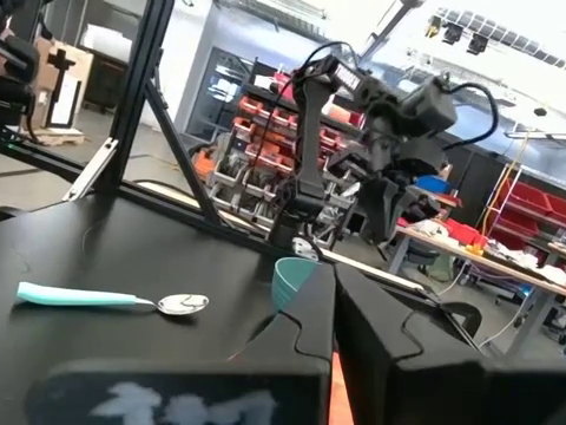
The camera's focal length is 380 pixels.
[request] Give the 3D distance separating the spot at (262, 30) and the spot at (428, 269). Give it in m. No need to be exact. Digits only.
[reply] 3.5
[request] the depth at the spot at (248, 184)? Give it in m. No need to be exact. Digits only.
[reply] 2.5
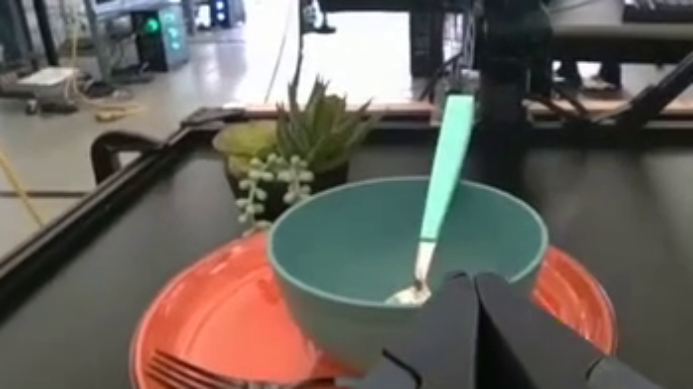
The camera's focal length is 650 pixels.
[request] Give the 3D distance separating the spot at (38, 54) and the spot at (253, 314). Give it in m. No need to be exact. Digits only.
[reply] 4.5
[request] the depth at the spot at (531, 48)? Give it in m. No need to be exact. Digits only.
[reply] 0.7
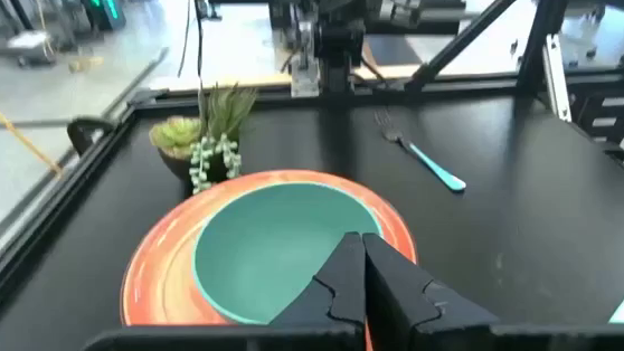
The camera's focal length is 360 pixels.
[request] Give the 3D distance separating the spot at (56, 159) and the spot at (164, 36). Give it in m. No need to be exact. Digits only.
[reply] 2.4
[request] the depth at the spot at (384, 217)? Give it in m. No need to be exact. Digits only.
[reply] 0.4
